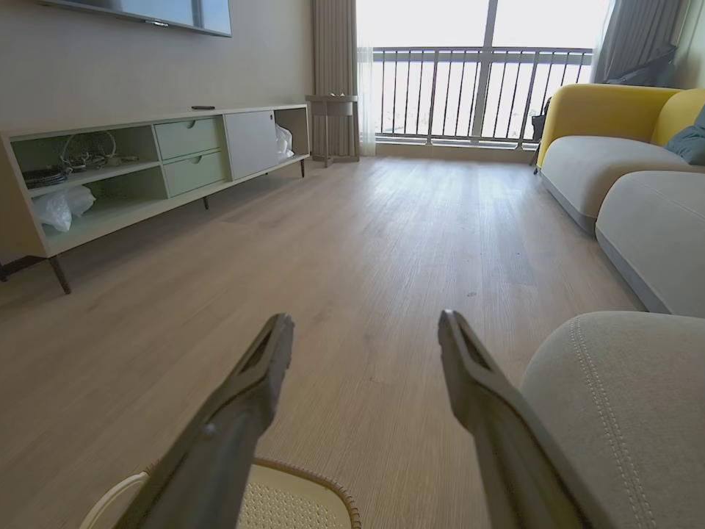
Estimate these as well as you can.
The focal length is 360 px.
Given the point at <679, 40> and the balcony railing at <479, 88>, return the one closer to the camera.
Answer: Pretty sure it's the point at <679, 40>.
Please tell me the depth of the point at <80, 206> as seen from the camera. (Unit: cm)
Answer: That's 125.2 cm.
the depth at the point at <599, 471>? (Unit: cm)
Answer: Somewhere near 29.8 cm.
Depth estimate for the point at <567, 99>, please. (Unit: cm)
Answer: Close to 225.1 cm.
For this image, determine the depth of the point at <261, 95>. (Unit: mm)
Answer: Depth: 2524 mm.
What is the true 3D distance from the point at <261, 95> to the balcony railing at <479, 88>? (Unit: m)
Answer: Approximately 1.884 m.
